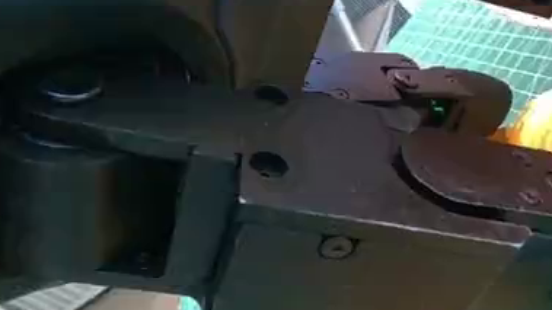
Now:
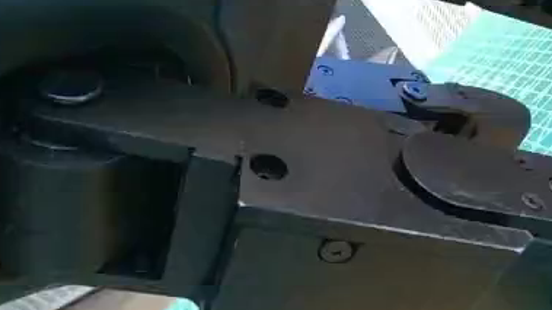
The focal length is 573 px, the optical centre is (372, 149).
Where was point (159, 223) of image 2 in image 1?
on the gripper
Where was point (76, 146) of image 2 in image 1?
on the gripper
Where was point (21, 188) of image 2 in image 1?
on the gripper
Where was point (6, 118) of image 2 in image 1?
on the gripper
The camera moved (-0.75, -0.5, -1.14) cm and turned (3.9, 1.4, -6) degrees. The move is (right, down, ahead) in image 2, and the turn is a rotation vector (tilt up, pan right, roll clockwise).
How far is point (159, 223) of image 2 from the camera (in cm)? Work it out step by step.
In image 1: it moves with the camera, so can't triangulate
Estimated depth ~ 6.5 cm
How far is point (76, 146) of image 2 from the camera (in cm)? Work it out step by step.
In image 1: it moves with the camera, so can't triangulate
Estimated depth ~ 5.6 cm
